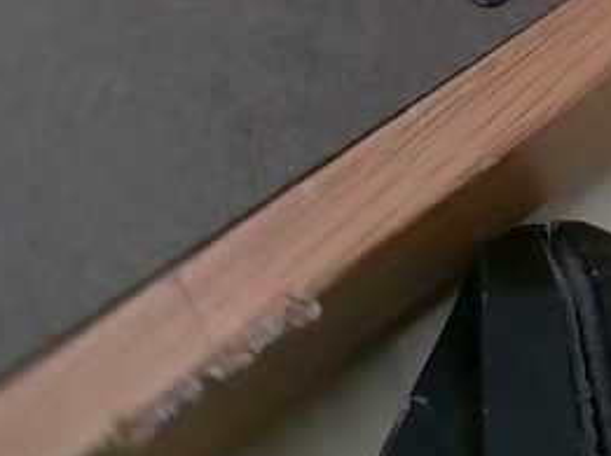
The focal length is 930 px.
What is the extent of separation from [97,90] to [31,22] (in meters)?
0.012

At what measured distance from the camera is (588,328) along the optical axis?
0.070 metres

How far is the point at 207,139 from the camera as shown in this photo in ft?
0.280

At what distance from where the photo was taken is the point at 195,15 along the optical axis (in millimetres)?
92

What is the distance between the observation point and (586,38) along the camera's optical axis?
0.275ft

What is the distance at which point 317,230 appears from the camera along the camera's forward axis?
0.259 ft

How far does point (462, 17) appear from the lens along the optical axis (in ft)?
0.286

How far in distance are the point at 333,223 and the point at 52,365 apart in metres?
0.025

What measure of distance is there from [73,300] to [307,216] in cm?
2.0

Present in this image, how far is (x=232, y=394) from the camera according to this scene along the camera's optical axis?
8.2 cm

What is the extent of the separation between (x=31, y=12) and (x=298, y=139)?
32 millimetres

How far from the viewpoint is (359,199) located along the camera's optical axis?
80 millimetres

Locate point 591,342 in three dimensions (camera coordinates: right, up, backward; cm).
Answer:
(2.2, -0.9, -6.9)

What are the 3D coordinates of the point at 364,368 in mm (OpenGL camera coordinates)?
(7, -15, -102)

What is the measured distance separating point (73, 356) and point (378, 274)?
26 millimetres

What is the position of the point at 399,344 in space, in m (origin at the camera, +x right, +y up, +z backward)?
(0.010, -0.013, -0.102)

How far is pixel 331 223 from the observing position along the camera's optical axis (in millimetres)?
79

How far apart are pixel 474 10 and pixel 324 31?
15 mm
